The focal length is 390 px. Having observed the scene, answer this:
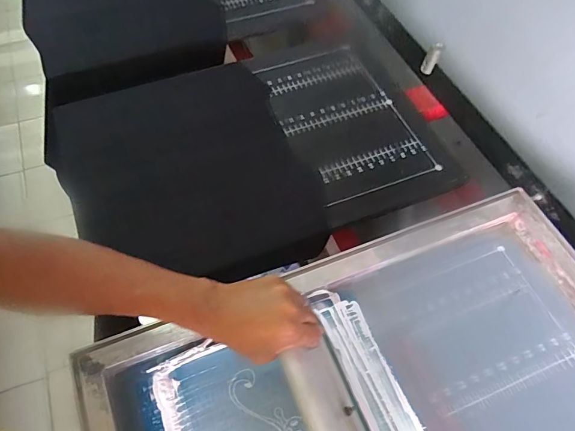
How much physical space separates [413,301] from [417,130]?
312mm

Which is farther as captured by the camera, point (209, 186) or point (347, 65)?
point (347, 65)

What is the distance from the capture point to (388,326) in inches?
19.91

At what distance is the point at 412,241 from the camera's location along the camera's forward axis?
0.54 meters

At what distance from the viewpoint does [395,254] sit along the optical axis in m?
0.54

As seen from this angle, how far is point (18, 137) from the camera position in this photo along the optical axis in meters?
1.67

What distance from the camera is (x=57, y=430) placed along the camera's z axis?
1118 mm

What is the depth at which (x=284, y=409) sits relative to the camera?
1.460ft

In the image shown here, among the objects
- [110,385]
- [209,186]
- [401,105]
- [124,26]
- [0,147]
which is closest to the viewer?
[110,385]

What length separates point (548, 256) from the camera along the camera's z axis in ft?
1.82

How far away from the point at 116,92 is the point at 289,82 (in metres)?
0.31

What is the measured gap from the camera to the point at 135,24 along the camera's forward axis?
3.030ft

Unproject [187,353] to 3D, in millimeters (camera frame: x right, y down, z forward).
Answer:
(-127, 176, 470)

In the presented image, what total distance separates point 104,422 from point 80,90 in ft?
1.83

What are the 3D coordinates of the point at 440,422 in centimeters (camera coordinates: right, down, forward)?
(17.7, 24.5, 44.6)

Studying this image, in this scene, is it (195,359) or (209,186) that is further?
(209,186)

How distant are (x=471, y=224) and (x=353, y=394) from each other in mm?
291

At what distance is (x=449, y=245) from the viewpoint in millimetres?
575

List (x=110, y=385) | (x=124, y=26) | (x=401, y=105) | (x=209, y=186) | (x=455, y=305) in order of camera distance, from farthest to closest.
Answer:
(x=124, y=26), (x=401, y=105), (x=209, y=186), (x=455, y=305), (x=110, y=385)

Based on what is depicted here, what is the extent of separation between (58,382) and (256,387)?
1068 mm

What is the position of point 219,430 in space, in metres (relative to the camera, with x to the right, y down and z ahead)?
(-0.079, 0.250, 0.427)

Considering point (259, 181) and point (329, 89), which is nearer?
point (259, 181)

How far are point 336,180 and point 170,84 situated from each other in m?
0.36
